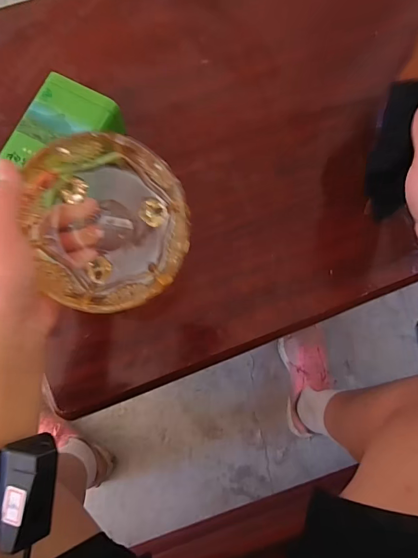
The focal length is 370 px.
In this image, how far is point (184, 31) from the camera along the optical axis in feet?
1.599

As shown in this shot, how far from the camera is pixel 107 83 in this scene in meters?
0.469

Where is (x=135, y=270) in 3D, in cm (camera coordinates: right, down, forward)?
(-6.8, -0.8, 34.2)

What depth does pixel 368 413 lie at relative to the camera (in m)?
0.511

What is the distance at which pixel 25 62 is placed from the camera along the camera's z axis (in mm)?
465

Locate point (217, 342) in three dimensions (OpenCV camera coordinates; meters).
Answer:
(0.010, 0.074, 0.433)

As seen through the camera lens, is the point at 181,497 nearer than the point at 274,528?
No

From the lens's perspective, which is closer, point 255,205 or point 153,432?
point 255,205

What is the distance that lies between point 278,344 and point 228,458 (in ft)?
0.938

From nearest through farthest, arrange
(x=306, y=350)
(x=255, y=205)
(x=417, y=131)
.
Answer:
1. (x=417, y=131)
2. (x=255, y=205)
3. (x=306, y=350)

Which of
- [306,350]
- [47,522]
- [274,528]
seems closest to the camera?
[47,522]

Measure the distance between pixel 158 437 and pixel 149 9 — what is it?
803mm

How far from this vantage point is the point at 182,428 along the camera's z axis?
858 mm

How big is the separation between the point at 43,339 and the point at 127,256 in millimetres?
101

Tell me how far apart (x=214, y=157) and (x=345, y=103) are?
0.180m

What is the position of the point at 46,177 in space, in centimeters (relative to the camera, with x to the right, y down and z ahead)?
(-14.0, -8.8, 32.1)

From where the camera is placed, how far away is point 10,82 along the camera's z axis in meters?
0.466

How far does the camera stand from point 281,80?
1.564 ft

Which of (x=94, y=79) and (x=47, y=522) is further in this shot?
(x=94, y=79)

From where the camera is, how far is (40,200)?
324 mm

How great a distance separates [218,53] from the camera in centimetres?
48.4

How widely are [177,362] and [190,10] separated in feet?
1.497

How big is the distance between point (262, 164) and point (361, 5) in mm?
262
